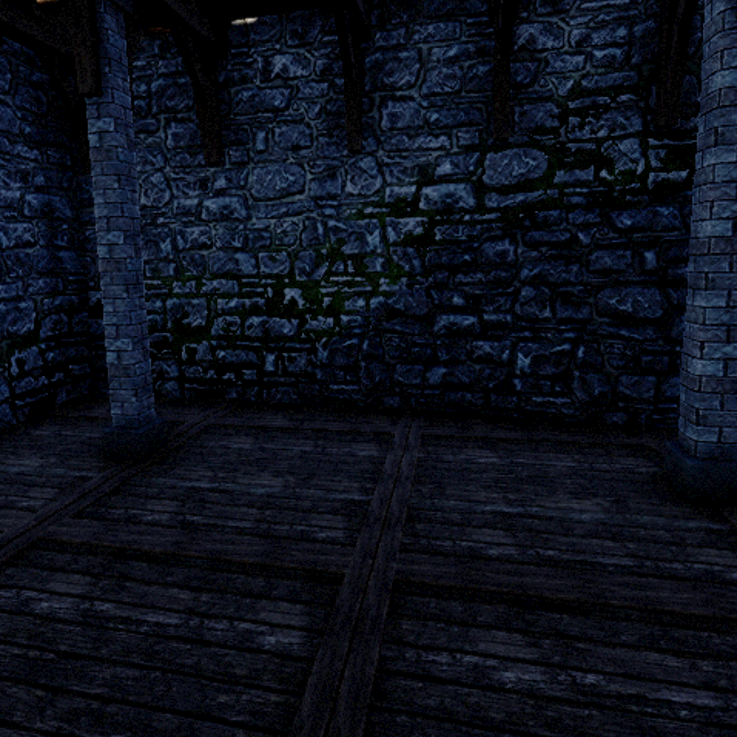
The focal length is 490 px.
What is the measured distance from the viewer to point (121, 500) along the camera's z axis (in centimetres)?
485

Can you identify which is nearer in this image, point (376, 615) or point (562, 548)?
point (376, 615)

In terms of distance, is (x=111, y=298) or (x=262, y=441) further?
(x=262, y=441)

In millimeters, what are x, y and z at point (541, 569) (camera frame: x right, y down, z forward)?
(1226, 1417, 3746)

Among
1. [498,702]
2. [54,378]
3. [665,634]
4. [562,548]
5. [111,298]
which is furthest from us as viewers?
[54,378]

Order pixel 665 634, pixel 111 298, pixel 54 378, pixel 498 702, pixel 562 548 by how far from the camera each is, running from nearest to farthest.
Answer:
1. pixel 498 702
2. pixel 665 634
3. pixel 562 548
4. pixel 111 298
5. pixel 54 378

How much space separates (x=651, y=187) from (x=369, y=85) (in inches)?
162

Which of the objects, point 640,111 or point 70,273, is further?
point 70,273

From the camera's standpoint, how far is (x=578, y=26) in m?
6.32

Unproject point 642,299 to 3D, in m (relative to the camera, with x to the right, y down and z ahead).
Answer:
(3.48, -0.91, 6.47)

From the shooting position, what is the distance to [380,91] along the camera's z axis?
22.6ft

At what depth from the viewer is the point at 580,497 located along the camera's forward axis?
4908mm

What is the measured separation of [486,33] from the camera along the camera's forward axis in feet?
21.3

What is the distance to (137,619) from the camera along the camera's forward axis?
3.27 meters

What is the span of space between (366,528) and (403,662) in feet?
4.55

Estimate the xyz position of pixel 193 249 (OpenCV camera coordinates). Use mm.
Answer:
(-2909, -1996, 7871)

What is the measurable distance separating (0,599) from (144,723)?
170cm

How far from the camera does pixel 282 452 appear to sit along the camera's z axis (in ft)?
19.8

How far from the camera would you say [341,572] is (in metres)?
3.71

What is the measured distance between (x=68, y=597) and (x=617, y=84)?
8.12 metres

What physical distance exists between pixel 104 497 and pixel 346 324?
4.12 meters

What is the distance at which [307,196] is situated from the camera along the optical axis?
291 inches

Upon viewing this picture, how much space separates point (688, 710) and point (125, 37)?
7.51 meters
